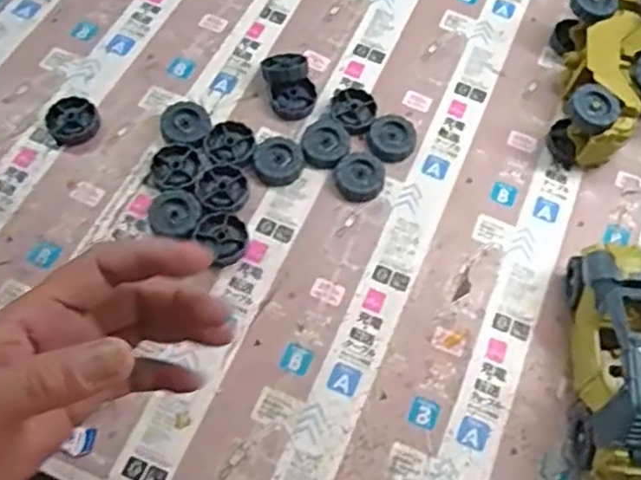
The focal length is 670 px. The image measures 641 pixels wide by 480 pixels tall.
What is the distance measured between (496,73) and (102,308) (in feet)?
1.350

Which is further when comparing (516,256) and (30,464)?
(516,256)

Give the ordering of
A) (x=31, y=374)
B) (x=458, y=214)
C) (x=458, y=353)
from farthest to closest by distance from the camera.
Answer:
(x=458, y=214) > (x=458, y=353) > (x=31, y=374)

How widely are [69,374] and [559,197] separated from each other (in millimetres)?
400

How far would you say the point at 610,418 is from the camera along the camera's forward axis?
0.392 metres

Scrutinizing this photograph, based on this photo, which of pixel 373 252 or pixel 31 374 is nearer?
pixel 31 374

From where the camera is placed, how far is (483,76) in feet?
1.923

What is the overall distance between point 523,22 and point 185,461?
0.474m

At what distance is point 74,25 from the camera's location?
609mm

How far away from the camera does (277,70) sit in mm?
556

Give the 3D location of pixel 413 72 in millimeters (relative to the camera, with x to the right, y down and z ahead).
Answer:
(82, -147, 582)

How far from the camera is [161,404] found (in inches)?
18.01

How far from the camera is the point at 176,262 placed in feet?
1.020

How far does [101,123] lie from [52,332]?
289 mm

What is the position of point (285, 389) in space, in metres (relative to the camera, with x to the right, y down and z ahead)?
(-0.023, 0.103, 0.464)

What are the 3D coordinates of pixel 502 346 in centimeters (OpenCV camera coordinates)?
(13.3, 7.7, 47.8)

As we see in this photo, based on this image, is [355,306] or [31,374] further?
[355,306]

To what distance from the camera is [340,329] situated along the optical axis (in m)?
0.483

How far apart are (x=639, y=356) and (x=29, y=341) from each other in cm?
33.2

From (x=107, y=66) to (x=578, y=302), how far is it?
0.431m

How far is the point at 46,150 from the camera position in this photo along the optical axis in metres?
0.550

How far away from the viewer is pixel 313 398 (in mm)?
461

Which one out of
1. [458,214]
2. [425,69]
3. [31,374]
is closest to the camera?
[31,374]
